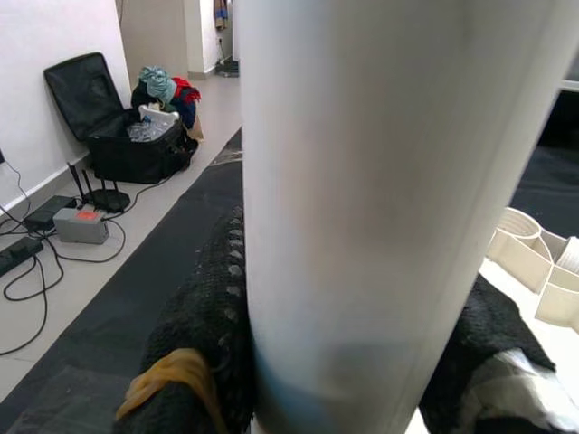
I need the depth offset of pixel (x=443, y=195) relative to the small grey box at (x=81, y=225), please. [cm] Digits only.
-112.5
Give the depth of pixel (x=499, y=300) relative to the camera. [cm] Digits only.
6.3
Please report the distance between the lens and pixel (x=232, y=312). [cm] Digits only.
5.9
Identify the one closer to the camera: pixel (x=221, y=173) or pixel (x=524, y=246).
pixel (x=524, y=246)
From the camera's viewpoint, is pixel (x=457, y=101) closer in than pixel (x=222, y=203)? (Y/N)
Y
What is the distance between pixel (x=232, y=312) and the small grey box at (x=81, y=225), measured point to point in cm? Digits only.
129.9
